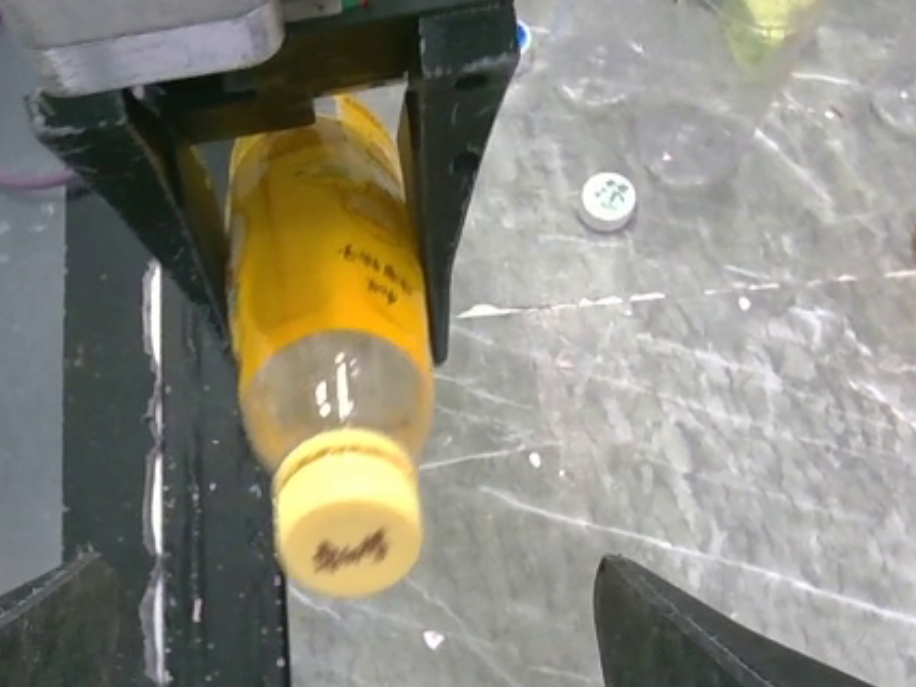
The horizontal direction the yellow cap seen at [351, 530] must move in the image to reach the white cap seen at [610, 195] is right.
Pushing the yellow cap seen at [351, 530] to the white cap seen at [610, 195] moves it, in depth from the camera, farther
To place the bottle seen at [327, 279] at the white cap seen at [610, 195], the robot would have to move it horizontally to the right in the image.
